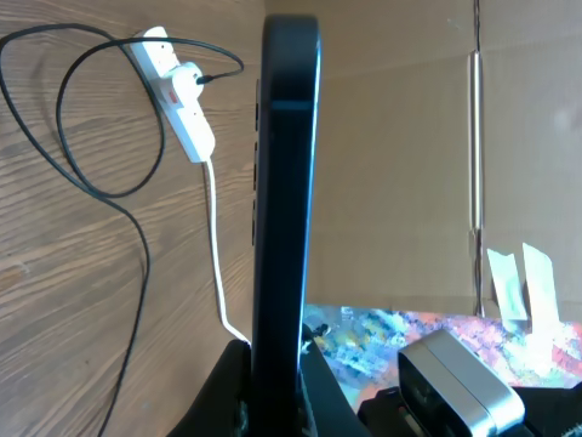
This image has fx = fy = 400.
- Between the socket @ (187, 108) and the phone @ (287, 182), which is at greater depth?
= socket
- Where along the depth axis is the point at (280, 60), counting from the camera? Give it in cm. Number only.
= 6.1
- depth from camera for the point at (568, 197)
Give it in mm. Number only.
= 868
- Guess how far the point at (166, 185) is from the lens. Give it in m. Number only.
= 0.571
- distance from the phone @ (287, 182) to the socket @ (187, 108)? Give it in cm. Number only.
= 56.1
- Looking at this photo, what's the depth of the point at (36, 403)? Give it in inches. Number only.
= 14.5
